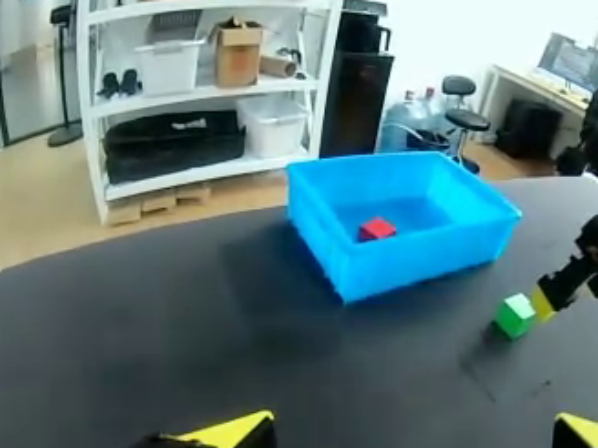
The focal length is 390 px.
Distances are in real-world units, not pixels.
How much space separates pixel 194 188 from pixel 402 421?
1771 millimetres

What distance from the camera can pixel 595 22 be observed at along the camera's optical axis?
237.0cm

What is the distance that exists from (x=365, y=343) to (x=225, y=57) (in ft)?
4.906

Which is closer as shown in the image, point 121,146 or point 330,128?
point 121,146

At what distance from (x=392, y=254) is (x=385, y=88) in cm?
192.8

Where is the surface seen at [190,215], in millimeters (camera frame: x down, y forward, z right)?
(-49, 1762, -515)

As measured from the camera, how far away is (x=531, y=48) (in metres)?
2.423

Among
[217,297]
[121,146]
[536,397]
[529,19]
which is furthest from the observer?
[529,19]

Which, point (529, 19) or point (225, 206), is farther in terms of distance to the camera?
point (529, 19)

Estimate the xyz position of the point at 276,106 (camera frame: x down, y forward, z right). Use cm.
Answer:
(-62.1, 198.8, -14.6)

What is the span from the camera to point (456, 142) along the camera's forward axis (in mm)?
2356

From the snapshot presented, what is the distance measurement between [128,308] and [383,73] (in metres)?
1.979

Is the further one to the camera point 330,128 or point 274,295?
point 330,128

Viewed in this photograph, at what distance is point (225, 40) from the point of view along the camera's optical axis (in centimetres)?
143.7

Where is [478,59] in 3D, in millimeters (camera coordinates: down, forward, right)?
(-1246, 2383, 1194)

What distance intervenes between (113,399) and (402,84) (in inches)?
95.94

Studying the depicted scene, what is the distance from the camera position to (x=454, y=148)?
2.348 metres

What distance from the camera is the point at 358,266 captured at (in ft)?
1.091

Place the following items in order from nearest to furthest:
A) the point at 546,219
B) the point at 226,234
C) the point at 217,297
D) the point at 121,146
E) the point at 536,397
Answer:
the point at 536,397 < the point at 217,297 < the point at 226,234 < the point at 546,219 < the point at 121,146

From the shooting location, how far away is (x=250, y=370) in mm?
294

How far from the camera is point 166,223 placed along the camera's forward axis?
1.724 metres

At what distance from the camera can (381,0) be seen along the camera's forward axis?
79.14 inches

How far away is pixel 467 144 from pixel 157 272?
2.864 m
